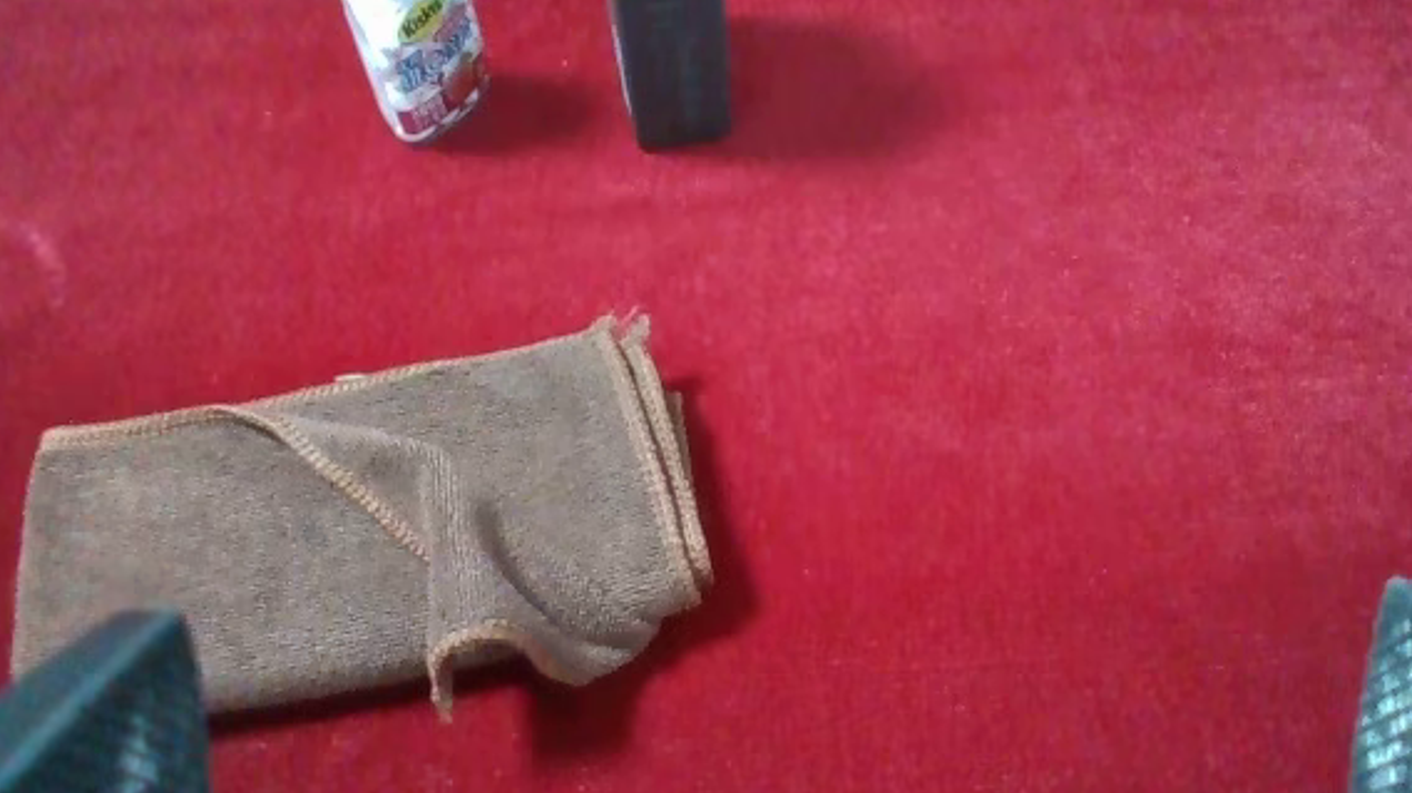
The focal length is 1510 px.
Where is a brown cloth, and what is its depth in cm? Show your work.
Pixel: (413, 520)
Endpoints: (18, 617), (688, 484)
Apparent size = sqrt((688 - 18)**2 + (617 - 484)**2) = 683 px
Physical size ~ 17.4 cm
Distance = focal length * physical size / apparent size = 1510 * 17.4 / 683 = 38.5 cm
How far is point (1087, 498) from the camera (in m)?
0.422
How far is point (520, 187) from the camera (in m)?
0.497
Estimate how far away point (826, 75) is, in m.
0.522
